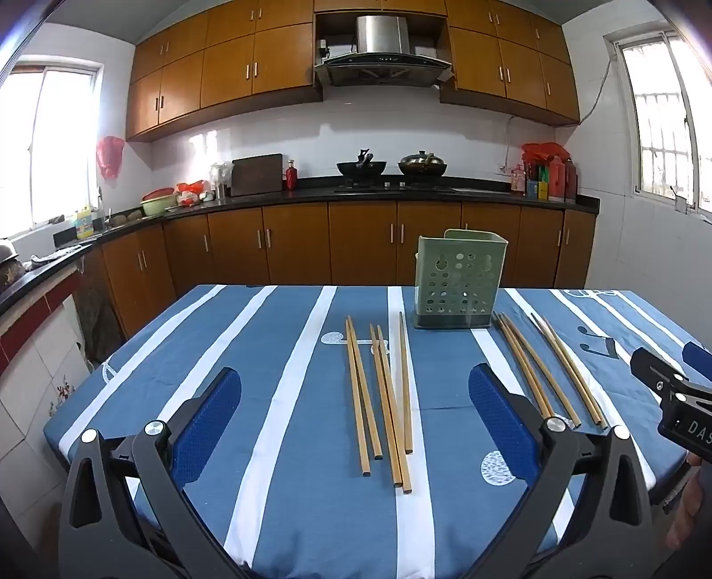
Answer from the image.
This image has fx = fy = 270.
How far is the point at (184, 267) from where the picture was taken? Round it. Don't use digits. one hundred fifty-nine centimetres
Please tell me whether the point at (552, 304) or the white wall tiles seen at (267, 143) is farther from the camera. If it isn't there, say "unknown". the white wall tiles seen at (267, 143)
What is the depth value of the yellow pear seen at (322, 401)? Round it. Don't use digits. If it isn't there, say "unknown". unknown
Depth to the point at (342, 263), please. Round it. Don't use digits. one hundred fifty-eight centimetres
